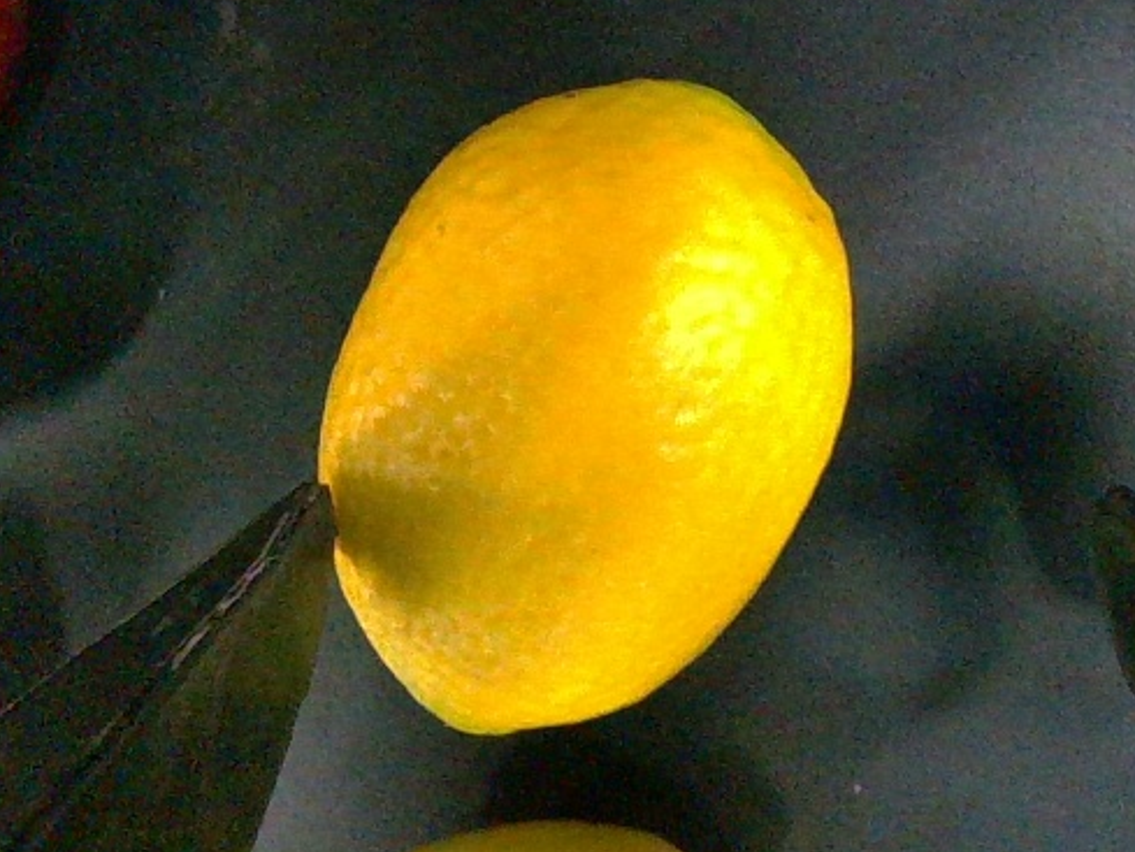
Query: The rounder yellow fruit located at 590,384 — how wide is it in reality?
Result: My estimate is 0.055 m.
